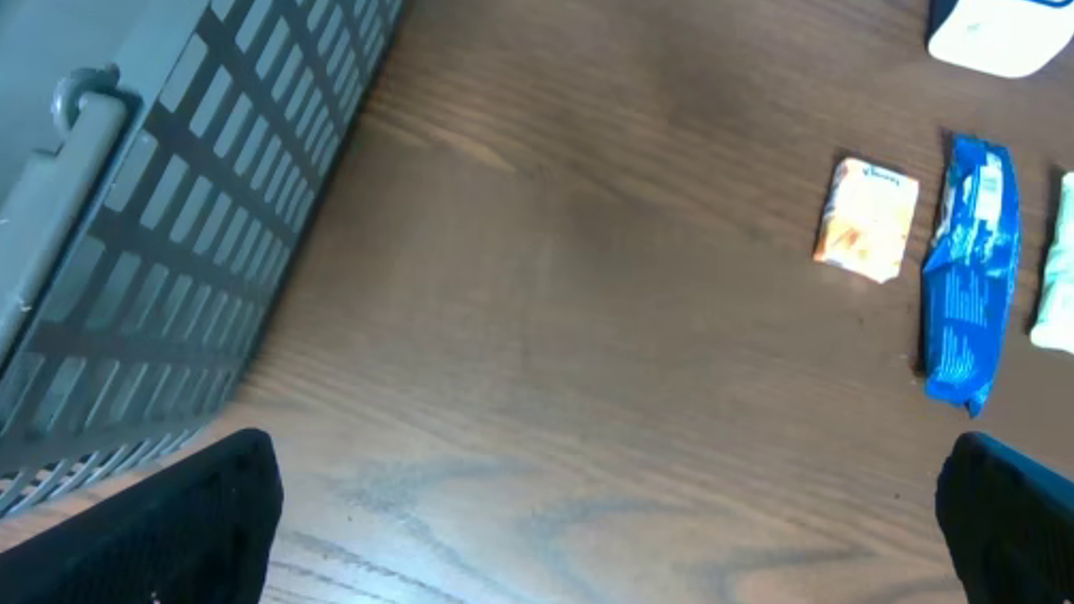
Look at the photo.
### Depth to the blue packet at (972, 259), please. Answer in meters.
The depth is 0.471 meters.

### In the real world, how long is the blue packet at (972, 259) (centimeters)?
Approximately 18.4 centimeters.

